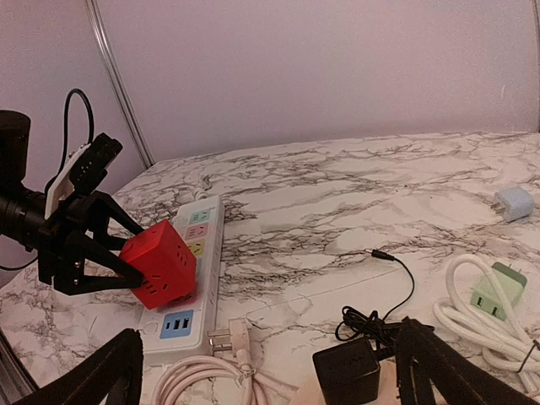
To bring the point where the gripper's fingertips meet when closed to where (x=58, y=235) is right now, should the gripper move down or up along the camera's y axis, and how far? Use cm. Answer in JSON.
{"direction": "up", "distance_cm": 2.0}

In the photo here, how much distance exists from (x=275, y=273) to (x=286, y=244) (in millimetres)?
55

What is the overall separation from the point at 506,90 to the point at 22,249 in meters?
1.231

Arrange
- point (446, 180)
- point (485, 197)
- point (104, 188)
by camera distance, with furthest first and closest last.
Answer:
1. point (104, 188)
2. point (446, 180)
3. point (485, 197)

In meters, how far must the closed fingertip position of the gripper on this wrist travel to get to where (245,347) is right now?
0.154

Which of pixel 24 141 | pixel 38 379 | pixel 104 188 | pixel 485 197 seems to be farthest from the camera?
pixel 104 188

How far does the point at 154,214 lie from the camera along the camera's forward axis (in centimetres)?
57.8

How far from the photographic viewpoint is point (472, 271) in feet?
0.790

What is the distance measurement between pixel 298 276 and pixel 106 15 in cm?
101.4

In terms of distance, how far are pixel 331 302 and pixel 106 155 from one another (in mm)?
249

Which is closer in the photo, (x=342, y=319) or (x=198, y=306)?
(x=342, y=319)

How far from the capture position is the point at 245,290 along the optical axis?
32.3cm

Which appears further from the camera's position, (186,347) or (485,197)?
(485,197)

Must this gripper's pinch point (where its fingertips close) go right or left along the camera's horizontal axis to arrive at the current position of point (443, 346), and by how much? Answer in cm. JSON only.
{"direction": "right", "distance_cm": 5.5}

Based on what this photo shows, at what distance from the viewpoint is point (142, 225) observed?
552 mm

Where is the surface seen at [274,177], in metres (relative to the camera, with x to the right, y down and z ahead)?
(0.023, -0.044, 0.572)

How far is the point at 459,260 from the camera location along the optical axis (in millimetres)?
188

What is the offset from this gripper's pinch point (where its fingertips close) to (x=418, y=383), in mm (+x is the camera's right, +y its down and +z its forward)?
(53, 11, -17)

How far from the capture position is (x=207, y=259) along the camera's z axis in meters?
0.346

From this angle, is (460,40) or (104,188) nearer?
(460,40)

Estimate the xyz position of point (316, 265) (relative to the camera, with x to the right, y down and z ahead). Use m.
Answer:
(0.062, 0.075, 0.328)

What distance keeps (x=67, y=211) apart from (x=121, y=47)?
823 mm

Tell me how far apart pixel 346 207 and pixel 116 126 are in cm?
83.1

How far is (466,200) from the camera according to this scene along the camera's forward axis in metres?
0.337

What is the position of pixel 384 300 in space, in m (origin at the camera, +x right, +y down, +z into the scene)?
(0.118, 0.097, 0.255)

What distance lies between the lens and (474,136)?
492 millimetres

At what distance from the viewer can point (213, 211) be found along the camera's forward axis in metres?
0.447
